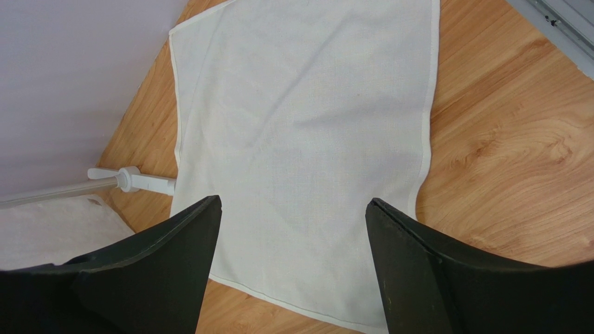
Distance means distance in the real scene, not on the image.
Question: need distance the spot at pixel (287, 255) to the spot at pixel (119, 271)
Answer: Around 404 mm.

Question: The spot at pixel (240, 262) is how far from the camera?
Answer: I'd estimate 512 mm.

Question: please estimate depth for the spot at pixel (119, 271)
Answer: About 64 mm.

Question: Which is the closer of the two, the spot at pixel (376, 21) or the spot at pixel (70, 220)?
Answer: Pretty sure it's the spot at pixel (376, 21).

Question: How far is the spot at pixel (287, 255) from where the picture was taken?
Answer: The depth is 451 mm.

Question: What's the camera's distance to the spot at pixel (143, 16)?
Answer: I'd estimate 533 mm.

Question: Say the depth of the spot at pixel (339, 22).
Answer: I'd estimate 382 mm.

